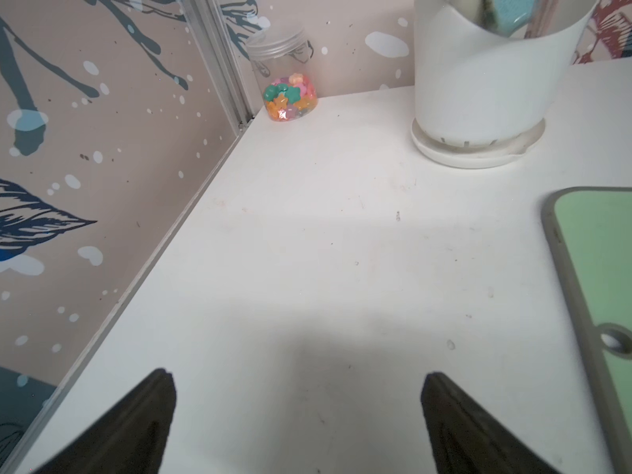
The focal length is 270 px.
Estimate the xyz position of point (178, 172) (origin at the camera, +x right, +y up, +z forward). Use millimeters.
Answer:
(-214, 94, 401)

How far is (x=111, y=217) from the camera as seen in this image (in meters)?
0.308

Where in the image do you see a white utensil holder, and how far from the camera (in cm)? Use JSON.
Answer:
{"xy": [484, 81], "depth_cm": 21.0}

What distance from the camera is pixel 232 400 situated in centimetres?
17.7

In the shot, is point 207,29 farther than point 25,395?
Yes

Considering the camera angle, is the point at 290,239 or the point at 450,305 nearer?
the point at 450,305

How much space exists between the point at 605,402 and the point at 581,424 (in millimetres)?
15

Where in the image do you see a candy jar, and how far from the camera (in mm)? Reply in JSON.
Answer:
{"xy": [288, 92], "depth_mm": 401}

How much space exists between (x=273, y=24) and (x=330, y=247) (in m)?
0.375

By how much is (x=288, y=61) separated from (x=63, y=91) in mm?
269

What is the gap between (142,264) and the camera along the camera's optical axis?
1.138 feet

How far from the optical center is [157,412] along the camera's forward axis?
82 millimetres

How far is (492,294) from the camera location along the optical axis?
0.613ft

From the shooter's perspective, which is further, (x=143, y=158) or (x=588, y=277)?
(x=143, y=158)

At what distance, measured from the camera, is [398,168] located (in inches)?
11.47

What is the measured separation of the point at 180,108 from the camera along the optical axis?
40.2 cm

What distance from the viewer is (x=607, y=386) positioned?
14.0cm

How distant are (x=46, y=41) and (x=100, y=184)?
134 millimetres

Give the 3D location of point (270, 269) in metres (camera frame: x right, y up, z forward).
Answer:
(-0.042, -0.028, 0.241)
